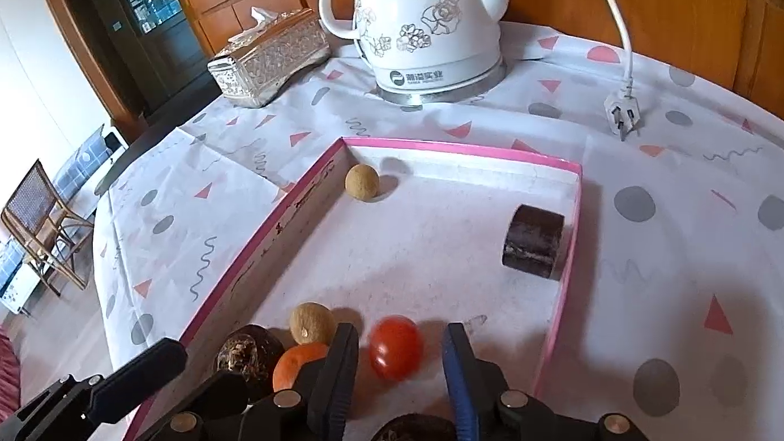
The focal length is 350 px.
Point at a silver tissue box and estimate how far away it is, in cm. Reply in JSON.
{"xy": [269, 69], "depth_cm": 44.0}
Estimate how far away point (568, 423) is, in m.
0.070
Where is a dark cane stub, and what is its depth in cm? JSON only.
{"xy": [533, 243], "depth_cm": 15.9}
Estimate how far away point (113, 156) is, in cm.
141.3
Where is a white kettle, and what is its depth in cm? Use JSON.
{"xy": [429, 26], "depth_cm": 26.7}
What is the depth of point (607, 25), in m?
0.283
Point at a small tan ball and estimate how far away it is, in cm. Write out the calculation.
Location: (361, 182)
Edge pixels: (362, 163), (362, 201)
Apparent size = 201 - 163 = 38 px
Real size ≈ 2.7 cm
Distance from the camera = focal length * real size / apparent size = 350 * 2.7 / 38 = 24.9 cm
